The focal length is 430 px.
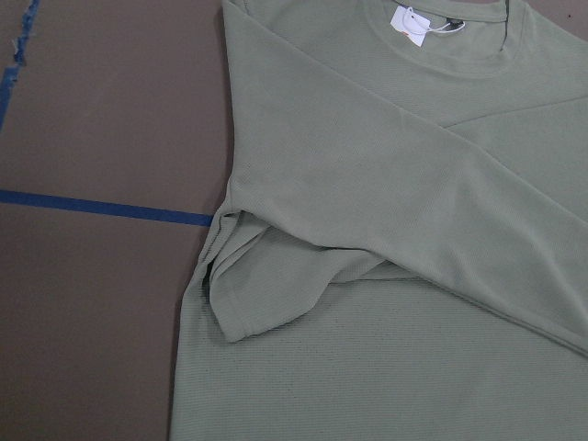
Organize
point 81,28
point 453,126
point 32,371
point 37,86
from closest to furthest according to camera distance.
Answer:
point 32,371, point 37,86, point 81,28, point 453,126

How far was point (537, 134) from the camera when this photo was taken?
1.502ft

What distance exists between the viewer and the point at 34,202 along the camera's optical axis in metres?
0.330

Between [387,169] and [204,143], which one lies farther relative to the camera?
[387,169]

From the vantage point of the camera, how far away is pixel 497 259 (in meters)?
0.400

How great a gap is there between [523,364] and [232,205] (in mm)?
291

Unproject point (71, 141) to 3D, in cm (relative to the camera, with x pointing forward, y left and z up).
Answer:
(35.0, 18.3, 6.7)

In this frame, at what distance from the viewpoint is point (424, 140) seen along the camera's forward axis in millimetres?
423

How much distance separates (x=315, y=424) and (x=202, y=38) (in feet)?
1.165

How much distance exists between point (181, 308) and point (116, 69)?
21.9 centimetres

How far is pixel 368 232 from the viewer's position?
1.234 ft

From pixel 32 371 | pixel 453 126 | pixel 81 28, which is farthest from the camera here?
pixel 453 126

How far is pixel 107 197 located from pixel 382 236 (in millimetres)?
233

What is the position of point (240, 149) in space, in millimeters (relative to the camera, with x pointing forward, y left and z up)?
(379, 48, 65)

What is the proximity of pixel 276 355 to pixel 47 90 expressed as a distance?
0.290m

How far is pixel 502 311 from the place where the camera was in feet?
1.266

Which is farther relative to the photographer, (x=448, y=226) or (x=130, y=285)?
(x=448, y=226)

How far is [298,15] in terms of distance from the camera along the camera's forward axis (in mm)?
438

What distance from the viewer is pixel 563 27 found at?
522 millimetres

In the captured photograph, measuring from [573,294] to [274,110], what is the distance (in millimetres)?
332

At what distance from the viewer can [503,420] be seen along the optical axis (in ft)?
1.178

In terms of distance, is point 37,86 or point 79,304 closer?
point 79,304

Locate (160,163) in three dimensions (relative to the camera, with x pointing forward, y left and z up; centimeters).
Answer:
(36.1, 11.3, 5.1)
